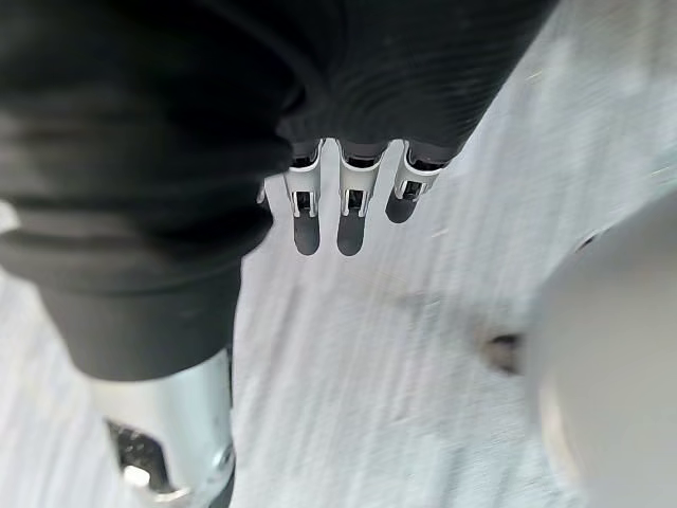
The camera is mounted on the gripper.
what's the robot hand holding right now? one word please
nothing
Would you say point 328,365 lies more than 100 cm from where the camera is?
no
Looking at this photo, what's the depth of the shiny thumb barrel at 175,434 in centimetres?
approx. 5 cm
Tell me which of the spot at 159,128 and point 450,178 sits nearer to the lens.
the spot at 159,128
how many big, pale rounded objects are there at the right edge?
there's just one.
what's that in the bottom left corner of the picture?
it's a shiny silver part of the robot hand's thumb.
